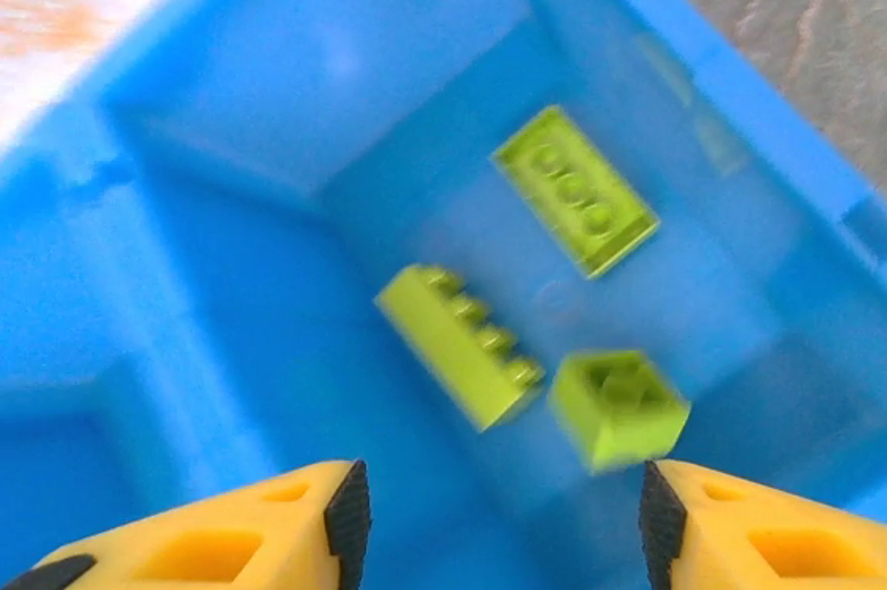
> I want the one farther from the camera, the small block or the flat plate.
The flat plate.
> how wide would u say the flat plate is
1.3 inches.
> What's the spatial distance between the small block at (621, 409) and the long brick at (460, 344)?
2.4 inches.
> What's the real length of the flat plate, longest dimension?
2.6 inches.
